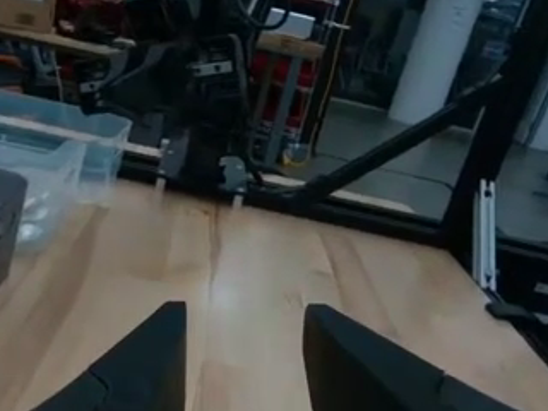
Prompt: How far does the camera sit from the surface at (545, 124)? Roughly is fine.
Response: Around 5597 mm.

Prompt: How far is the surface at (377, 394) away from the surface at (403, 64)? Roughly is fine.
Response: Around 5523 mm.

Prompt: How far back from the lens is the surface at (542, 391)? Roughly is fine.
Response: Around 516 mm.

